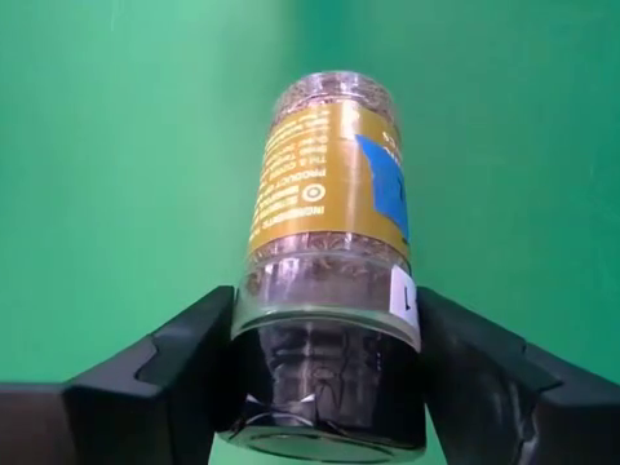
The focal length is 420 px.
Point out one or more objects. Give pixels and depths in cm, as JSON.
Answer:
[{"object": "spice jar", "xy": [326, 194], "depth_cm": 9.7}]

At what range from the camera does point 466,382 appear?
7.9cm

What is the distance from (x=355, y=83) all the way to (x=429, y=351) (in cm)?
7.7

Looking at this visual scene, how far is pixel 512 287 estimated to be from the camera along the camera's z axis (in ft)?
0.693

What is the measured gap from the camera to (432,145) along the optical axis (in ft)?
0.705

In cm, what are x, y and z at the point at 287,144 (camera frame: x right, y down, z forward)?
(-0.6, -2.4, 11.2)

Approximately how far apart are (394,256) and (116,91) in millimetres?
195

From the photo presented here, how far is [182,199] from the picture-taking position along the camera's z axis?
218 millimetres

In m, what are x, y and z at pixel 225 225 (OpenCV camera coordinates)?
(-0.044, -0.004, 0.217)

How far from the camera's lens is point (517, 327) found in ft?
0.690

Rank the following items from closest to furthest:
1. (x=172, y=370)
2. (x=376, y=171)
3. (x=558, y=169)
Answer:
(x=172, y=370)
(x=376, y=171)
(x=558, y=169)

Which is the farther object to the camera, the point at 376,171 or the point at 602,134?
the point at 602,134

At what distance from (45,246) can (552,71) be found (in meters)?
0.278

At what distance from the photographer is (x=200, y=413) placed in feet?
0.257

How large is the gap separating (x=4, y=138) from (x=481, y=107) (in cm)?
25.6

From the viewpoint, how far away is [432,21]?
0.217 m

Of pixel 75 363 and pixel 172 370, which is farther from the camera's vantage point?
pixel 75 363

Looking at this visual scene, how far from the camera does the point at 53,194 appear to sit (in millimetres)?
220
